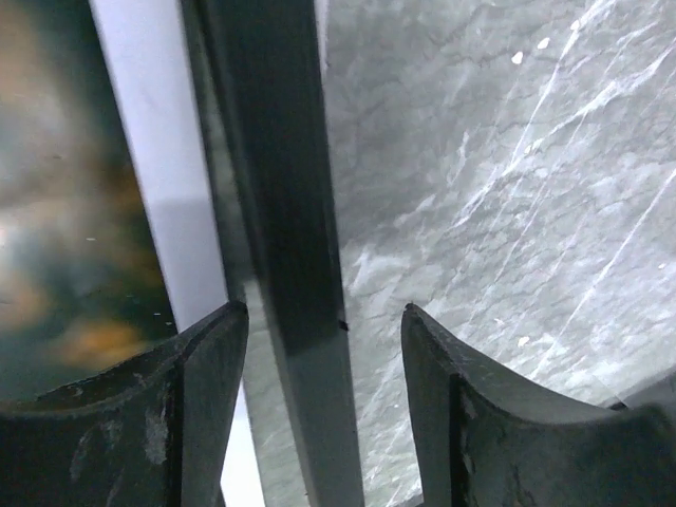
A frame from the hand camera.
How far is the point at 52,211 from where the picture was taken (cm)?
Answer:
Around 11.6 centimeters
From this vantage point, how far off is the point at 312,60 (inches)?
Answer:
Around 4.9 inches
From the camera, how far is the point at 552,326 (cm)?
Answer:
Around 24.1 centimeters
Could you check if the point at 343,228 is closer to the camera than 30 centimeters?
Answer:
Yes
